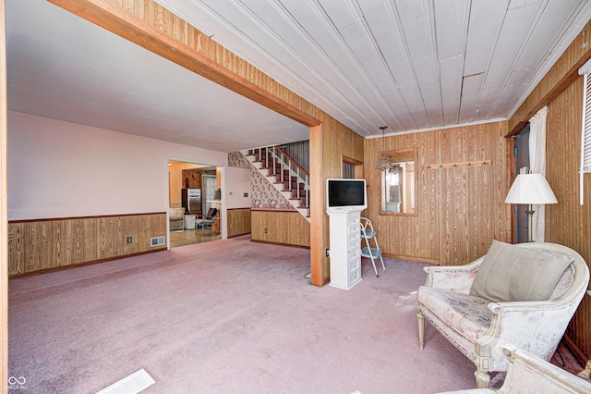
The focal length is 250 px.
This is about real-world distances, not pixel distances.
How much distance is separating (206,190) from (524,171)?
9745mm

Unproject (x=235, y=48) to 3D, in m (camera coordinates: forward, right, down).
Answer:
(2.05, -0.49, -1.21)

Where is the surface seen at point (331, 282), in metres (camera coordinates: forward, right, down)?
(3.48, 0.50, 1.18)

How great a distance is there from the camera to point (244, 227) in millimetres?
7996

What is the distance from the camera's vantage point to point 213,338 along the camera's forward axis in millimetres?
2213

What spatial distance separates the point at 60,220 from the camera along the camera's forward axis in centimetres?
435

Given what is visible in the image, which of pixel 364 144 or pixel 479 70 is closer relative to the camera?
pixel 479 70

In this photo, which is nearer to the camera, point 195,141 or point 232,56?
point 232,56

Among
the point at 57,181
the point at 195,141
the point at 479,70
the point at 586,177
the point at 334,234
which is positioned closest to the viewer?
the point at 586,177

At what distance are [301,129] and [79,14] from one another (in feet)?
12.2

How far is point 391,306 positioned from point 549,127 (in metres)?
2.41

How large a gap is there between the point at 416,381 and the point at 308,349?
79cm

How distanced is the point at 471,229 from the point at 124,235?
6.57 m

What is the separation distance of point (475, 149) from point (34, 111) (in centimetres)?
704

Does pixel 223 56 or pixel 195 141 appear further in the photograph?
pixel 195 141

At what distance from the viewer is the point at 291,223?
246 inches

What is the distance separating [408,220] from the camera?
480 cm

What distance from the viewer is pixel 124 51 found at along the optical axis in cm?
224

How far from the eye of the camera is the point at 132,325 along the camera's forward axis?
2.45 meters

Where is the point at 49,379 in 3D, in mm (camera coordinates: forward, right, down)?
(1723, -1688, 1251)

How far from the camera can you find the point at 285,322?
8.11ft

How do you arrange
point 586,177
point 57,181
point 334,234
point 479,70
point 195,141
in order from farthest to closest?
point 195,141 > point 57,181 > point 334,234 > point 479,70 > point 586,177

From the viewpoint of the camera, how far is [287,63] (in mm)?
2318
